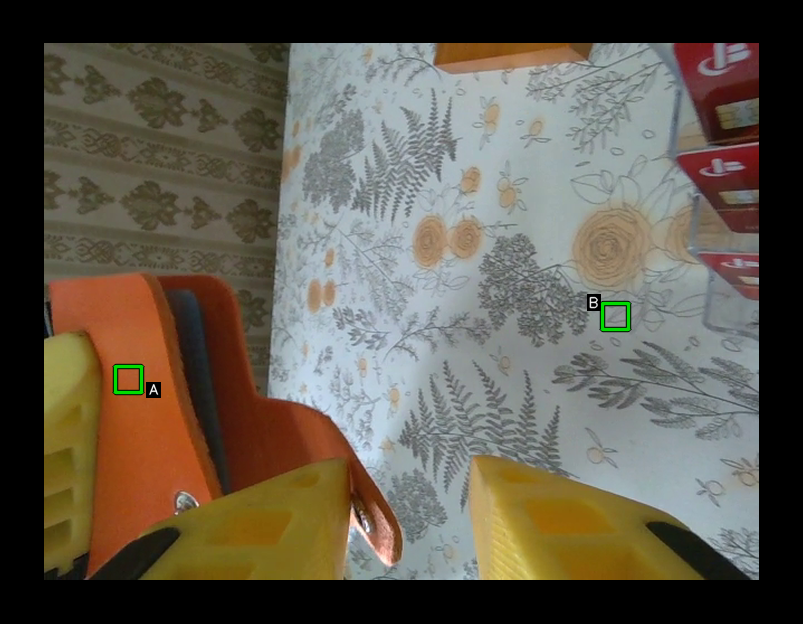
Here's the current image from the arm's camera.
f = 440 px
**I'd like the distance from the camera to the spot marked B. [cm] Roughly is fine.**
21

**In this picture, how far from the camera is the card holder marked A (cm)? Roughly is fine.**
9

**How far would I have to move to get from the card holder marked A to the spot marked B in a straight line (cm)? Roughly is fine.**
20

